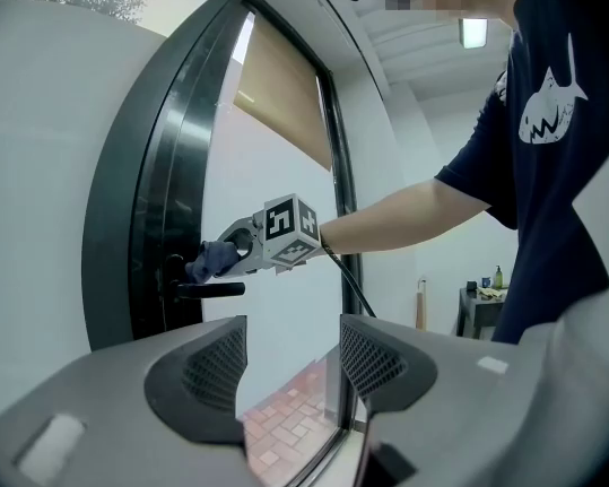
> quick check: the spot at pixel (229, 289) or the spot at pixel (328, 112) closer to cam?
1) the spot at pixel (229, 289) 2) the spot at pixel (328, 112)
1
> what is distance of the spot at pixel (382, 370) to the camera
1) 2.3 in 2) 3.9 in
1
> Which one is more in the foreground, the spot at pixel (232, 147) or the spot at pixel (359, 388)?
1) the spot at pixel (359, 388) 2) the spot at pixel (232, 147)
1
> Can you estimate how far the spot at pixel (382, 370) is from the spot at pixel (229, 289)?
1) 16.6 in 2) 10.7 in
2
